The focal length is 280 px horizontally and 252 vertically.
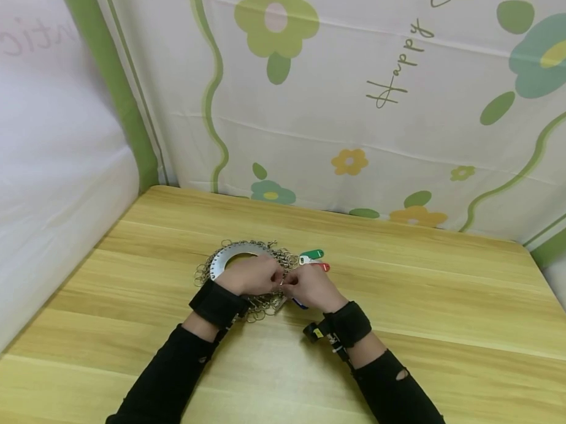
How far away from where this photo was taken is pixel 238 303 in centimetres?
42.9

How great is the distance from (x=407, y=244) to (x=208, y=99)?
569 millimetres

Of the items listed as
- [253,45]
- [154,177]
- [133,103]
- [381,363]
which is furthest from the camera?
[154,177]

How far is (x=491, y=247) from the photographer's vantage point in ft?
2.283

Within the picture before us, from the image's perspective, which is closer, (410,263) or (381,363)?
(381,363)

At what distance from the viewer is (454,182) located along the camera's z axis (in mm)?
601

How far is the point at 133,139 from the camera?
60.5 centimetres

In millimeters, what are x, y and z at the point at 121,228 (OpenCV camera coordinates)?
(-355, 40, 647)

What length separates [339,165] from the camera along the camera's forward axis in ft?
2.052

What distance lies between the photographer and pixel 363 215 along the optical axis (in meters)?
0.740

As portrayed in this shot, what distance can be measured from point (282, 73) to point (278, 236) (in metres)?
0.377

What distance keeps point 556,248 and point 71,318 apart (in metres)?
1.093

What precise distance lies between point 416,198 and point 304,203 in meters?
0.273

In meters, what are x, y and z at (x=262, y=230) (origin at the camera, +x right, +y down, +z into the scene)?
(-0.048, 0.048, 0.686)

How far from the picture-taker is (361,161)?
60.5cm

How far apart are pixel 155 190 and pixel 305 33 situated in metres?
0.545

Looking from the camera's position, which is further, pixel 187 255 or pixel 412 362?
pixel 187 255

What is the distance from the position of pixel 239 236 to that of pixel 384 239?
34.9 centimetres

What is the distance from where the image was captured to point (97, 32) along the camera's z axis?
0.465 metres

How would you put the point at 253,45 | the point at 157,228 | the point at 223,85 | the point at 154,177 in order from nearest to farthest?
1. the point at 253,45
2. the point at 223,85
3. the point at 157,228
4. the point at 154,177

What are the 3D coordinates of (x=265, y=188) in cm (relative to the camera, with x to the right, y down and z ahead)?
(-4.3, -6.5, 70.5)

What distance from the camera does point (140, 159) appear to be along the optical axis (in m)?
0.657

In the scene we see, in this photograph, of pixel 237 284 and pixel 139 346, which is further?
pixel 139 346
